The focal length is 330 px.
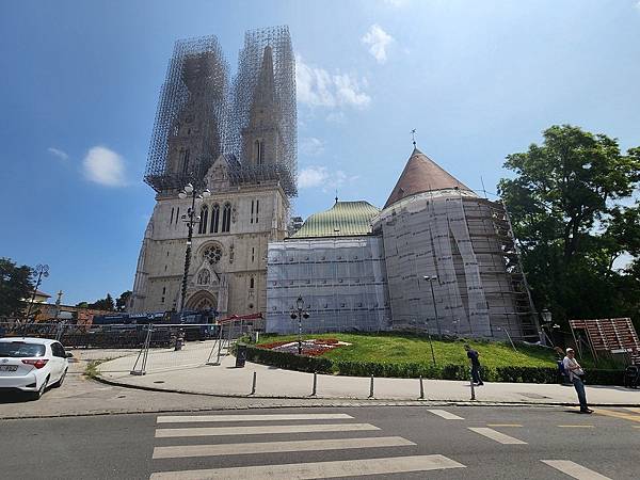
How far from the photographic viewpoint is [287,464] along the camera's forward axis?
14.0 feet

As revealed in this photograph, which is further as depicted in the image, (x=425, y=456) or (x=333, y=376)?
(x=333, y=376)

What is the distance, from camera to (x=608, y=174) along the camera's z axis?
2314 centimetres

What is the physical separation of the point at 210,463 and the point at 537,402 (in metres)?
9.50

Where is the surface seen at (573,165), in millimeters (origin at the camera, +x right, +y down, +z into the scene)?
(19271, -5639, 25156)

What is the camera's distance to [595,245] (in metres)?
23.8

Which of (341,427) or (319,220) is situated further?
(319,220)

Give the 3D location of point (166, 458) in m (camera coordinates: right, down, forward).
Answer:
(-2.03, 2.89, 4.38)

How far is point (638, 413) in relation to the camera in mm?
8992

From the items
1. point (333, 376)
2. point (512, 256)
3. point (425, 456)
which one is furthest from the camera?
point (512, 256)

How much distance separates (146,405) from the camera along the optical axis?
7.62 m

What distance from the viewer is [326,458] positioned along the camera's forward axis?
14.8ft

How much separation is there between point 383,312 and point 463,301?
8.10 m

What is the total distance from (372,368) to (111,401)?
9195mm

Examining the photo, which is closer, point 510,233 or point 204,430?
point 204,430

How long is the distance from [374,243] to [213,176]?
30949 mm

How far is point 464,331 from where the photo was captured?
80.6ft

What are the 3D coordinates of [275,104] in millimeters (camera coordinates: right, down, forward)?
(-7270, -22336, 54312)

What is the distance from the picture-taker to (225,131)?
190ft

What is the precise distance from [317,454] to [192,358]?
14.4m

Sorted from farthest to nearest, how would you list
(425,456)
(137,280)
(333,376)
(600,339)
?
(137,280), (600,339), (333,376), (425,456)

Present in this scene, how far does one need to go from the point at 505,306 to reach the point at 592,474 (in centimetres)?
2333

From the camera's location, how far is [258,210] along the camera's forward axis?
160 feet
